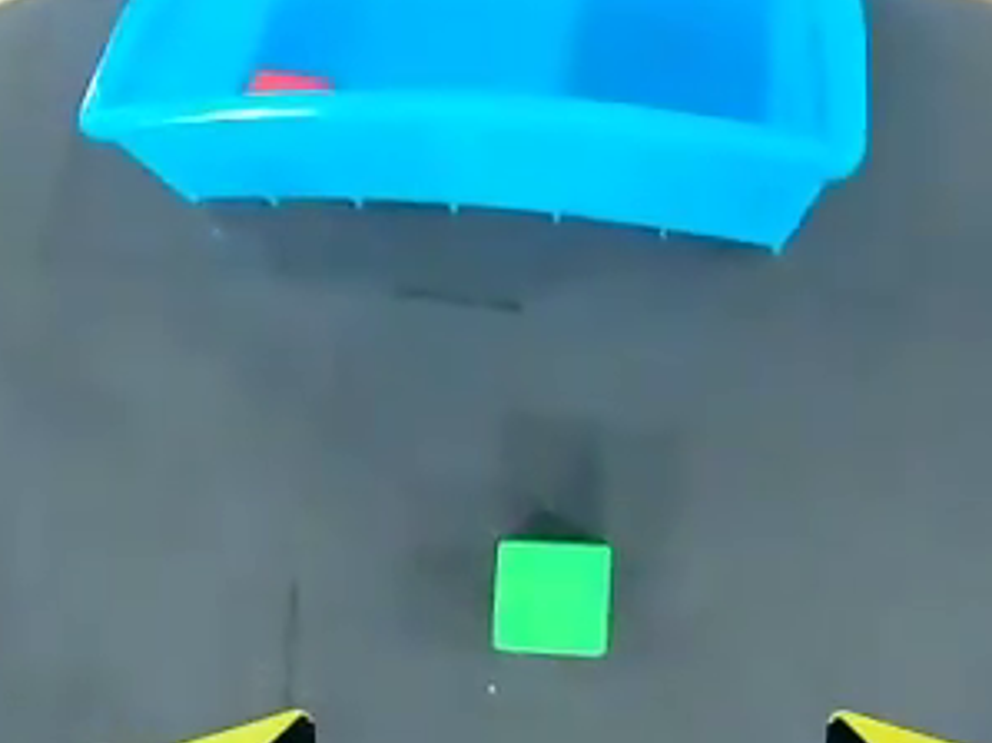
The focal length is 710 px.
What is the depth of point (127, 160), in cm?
21.8
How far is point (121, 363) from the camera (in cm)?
21.0
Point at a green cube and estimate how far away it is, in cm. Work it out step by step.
Pixel: (549, 582)
Endpoints: (496, 595), (609, 600)
Apparent size = √((609 − 496)² + (600 − 595)²) = 113 px
Physical size ≈ 2.9 cm
Distance from the camera = focal length × physical size ÷ apparent size = 710 × 2.9 ÷ 113 = 18.2 cm
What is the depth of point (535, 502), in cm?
20.8
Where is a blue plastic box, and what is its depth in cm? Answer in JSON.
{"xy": [555, 1], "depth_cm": 21.9}
